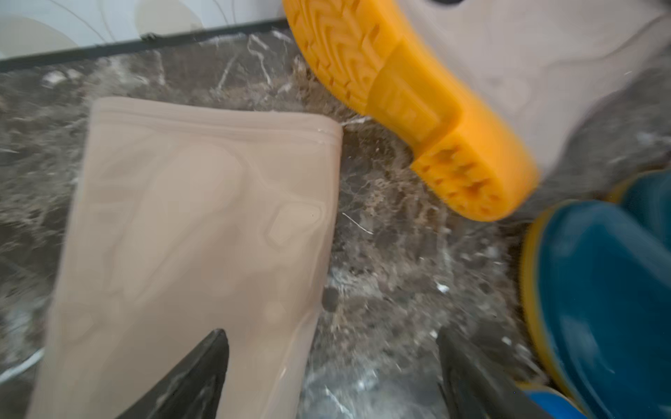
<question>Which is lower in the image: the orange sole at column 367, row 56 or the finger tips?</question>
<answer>In the image, the finger tips appear lower than the orange sole at column 367, row 56.</answer>
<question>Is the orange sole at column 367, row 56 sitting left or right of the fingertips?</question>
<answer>Should be right.</answer>
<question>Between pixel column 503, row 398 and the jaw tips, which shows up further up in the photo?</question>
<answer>The jaw tips are further up in the photo.</answer>
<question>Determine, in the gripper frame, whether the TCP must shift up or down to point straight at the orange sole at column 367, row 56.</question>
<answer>Move the gripper up.</answer>
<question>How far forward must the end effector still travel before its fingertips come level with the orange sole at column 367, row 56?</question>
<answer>Looks like 112 mm.</answer>
